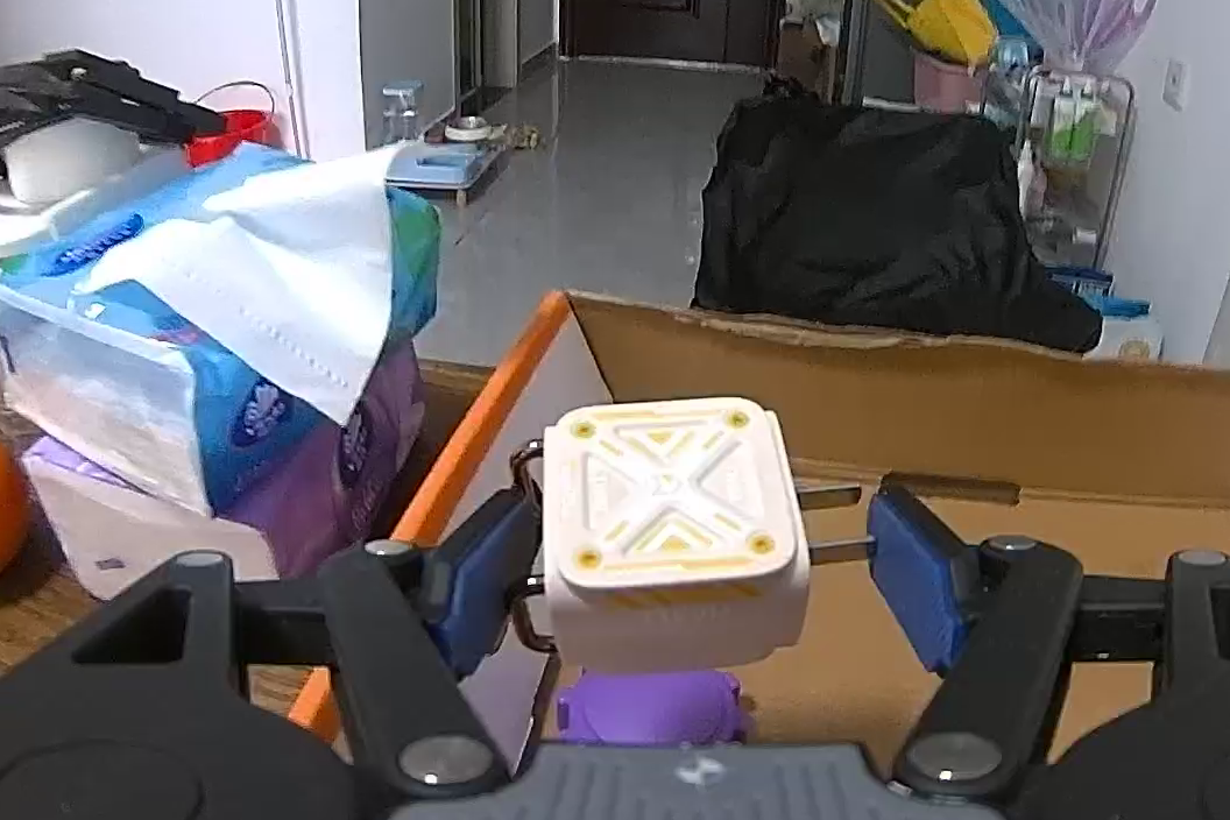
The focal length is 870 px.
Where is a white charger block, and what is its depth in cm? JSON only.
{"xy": [672, 559], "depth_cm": 12.5}
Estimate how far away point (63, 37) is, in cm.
232.4
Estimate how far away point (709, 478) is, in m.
0.14
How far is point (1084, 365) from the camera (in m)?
0.31
